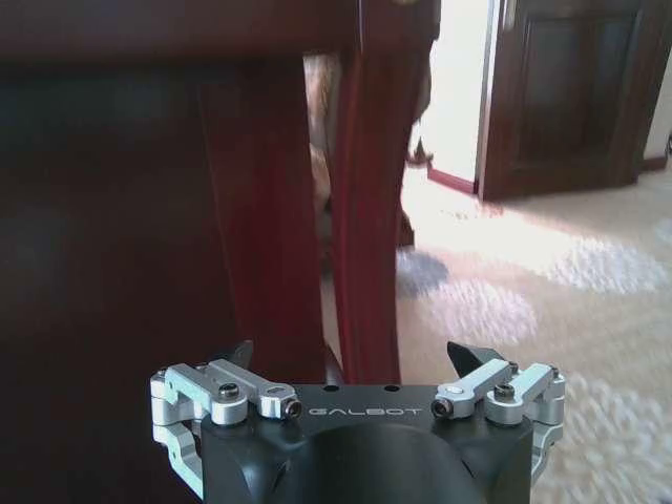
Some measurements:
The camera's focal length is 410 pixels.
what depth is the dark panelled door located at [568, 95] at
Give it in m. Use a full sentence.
The range from the camera to the dark panelled door located at [568, 95] is 1.819 meters.

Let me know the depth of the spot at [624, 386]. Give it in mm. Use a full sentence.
In this image, the depth of the spot at [624, 386] is roughly 883 millimeters.

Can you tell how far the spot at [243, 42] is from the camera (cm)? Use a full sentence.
Relative to the camera, the spot at [243, 42] sits at a depth of 29.6 centimeters.

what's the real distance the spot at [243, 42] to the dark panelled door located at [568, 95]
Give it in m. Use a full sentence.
Going straight from the spot at [243, 42] to the dark panelled door located at [568, 95] covers 1.981 meters.

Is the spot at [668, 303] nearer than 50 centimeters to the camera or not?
No

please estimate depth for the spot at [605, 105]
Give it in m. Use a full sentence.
The distance between the lens and the spot at [605, 105] is 1.879 meters.

